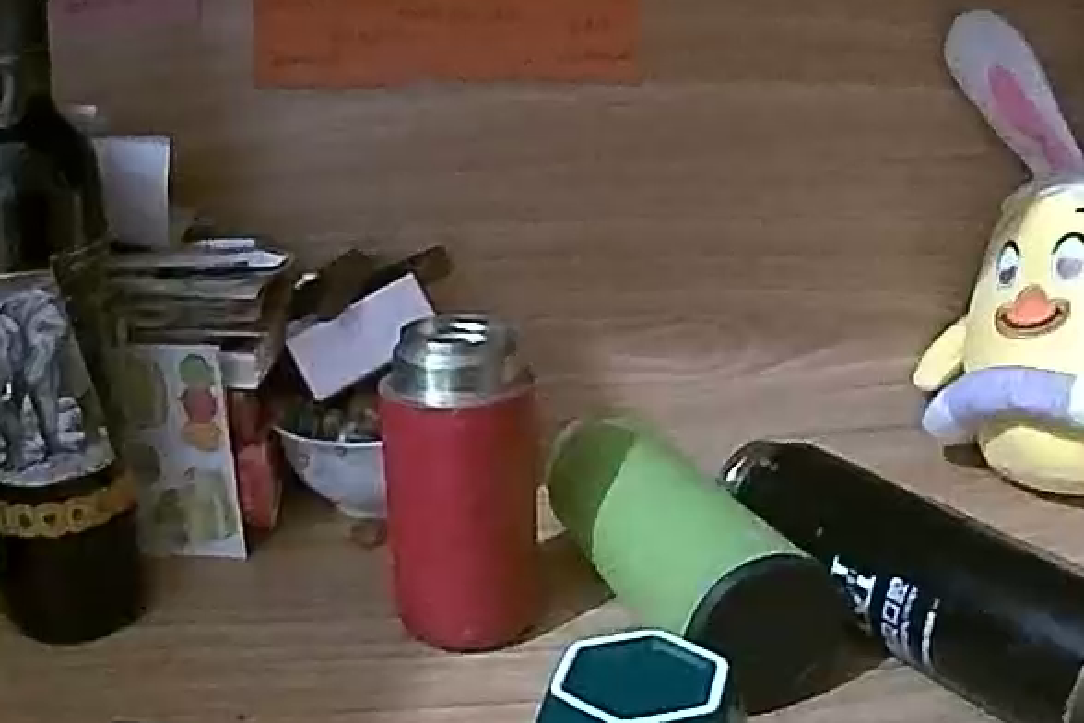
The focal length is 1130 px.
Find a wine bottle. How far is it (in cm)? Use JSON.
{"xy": [21, 181], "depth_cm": 37.8}
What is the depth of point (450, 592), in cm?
44.2
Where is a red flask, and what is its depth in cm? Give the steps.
Position in the image: (461, 397)
Edges: (453, 316), (473, 649)
Apparent size = √((473 - 453)² + (649 - 316)²) = 334 px
True size ≈ 13.5 cm
Distance = focal length · true size / apparent size = 1130 · 13.5 / 334 = 45.7 cm
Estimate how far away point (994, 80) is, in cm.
62.1
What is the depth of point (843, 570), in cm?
44.5
